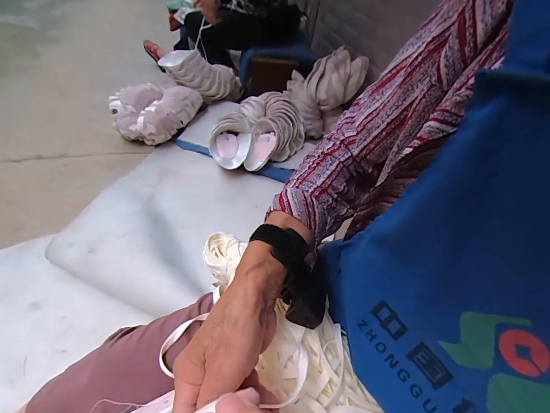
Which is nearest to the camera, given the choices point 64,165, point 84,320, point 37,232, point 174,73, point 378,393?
point 378,393

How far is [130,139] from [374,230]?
1279 mm

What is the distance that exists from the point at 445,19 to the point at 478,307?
20.5 cm

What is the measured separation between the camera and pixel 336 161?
29.0cm

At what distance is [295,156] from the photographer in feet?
3.857

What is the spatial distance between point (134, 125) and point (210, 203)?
0.503 metres

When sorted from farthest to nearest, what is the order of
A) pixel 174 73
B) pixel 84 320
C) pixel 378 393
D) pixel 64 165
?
pixel 174 73 → pixel 64 165 → pixel 84 320 → pixel 378 393

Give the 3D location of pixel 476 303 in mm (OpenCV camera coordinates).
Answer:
(138, 67, 187)

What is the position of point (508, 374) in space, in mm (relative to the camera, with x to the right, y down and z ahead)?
(146, 105, 170)

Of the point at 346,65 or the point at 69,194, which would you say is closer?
the point at 69,194

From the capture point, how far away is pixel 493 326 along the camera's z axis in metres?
0.180

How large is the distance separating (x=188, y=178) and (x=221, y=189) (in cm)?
16.5

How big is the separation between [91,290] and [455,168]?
83.0 cm

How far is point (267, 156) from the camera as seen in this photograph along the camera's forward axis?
1.081 m

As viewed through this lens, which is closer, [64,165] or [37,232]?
[37,232]

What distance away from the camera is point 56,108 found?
4.491 feet

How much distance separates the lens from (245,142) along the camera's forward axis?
44.22 inches

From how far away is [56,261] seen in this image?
2.425ft

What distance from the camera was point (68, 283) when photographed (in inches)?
27.96

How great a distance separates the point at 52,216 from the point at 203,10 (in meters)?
1.201

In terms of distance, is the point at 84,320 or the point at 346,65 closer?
the point at 84,320

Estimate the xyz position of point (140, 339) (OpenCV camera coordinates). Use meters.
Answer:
(-0.148, 0.146, 0.300)

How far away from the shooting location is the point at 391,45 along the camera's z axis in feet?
3.889
